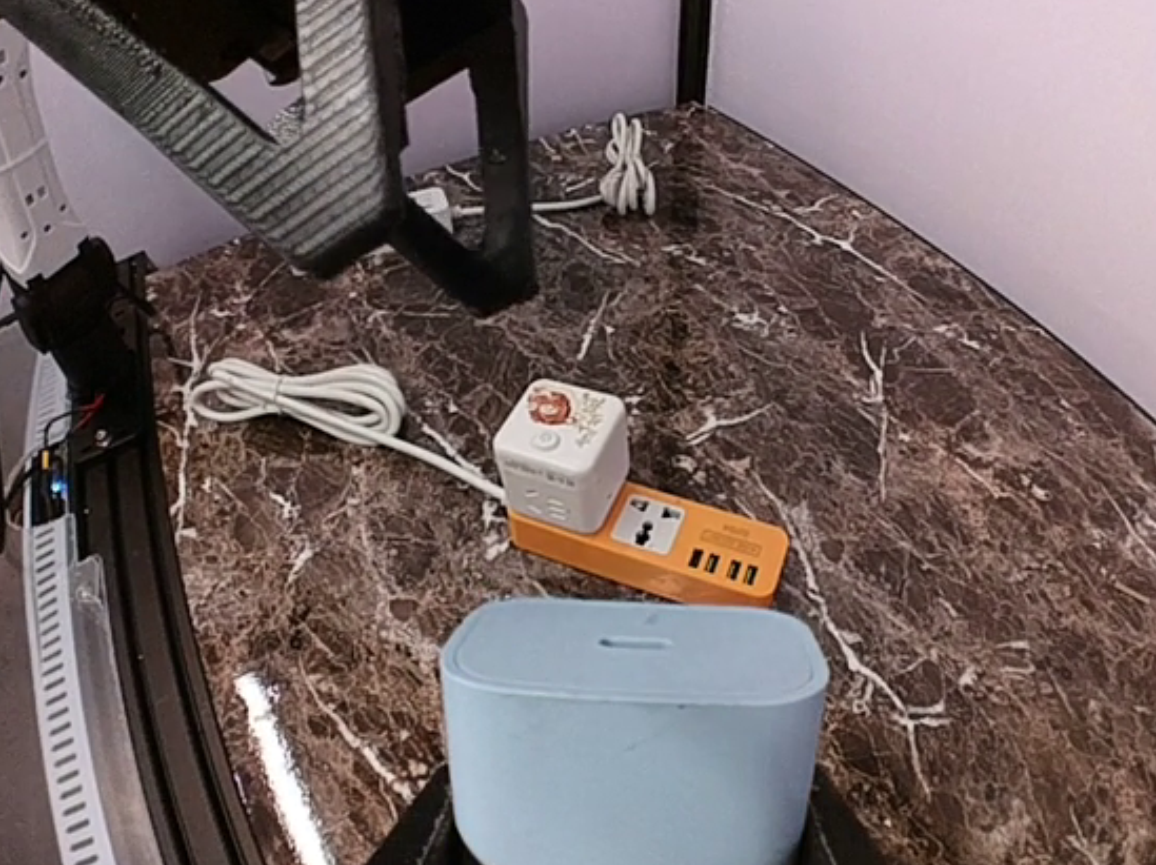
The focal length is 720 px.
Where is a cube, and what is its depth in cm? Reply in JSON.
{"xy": [561, 455], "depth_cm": 35.7}
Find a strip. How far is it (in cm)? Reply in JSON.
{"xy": [679, 546], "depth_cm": 39.2}
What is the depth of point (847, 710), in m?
0.357
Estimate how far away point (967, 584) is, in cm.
40.8
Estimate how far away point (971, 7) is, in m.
0.525
